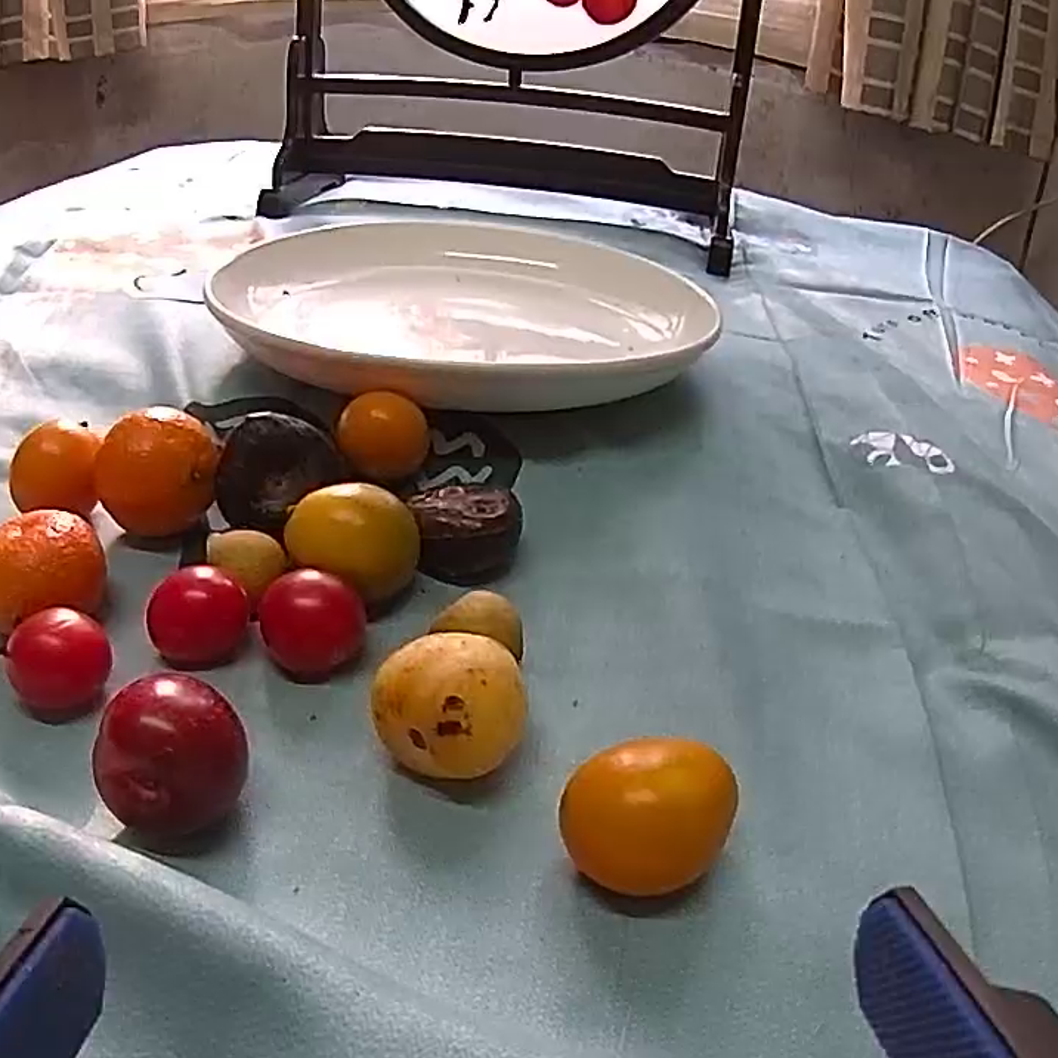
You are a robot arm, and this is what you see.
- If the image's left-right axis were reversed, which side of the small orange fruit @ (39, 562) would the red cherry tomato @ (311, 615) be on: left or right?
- left
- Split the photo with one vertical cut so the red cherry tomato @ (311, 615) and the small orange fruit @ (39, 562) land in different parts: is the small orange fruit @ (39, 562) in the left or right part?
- left
